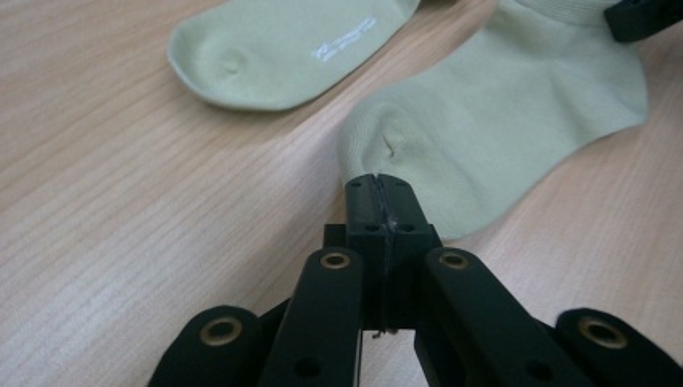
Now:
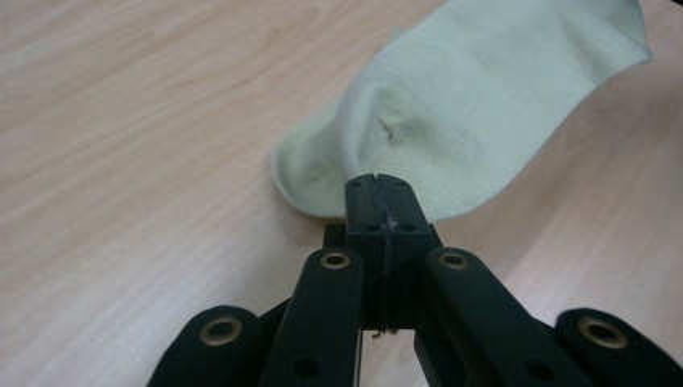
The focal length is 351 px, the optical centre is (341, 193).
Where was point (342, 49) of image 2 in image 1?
out of view
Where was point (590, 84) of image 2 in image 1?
moved
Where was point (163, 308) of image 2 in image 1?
[13, 224]
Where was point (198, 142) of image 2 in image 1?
[82, 31]
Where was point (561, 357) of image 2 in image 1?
on the gripper
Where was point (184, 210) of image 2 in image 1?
[55, 108]
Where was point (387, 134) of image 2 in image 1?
moved
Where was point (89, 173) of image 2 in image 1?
out of view
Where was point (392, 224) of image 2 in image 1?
on the gripper
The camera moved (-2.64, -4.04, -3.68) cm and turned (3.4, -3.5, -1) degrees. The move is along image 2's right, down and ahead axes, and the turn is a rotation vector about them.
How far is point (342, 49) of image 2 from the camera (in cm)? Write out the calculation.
Same point in image 1: out of view, so can't triangulate
Estimated depth ≈ 27.7 cm
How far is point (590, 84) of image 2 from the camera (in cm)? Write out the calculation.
Same point in image 1: it moved, so can't triangulate
Estimated depth ≈ 15.3 cm
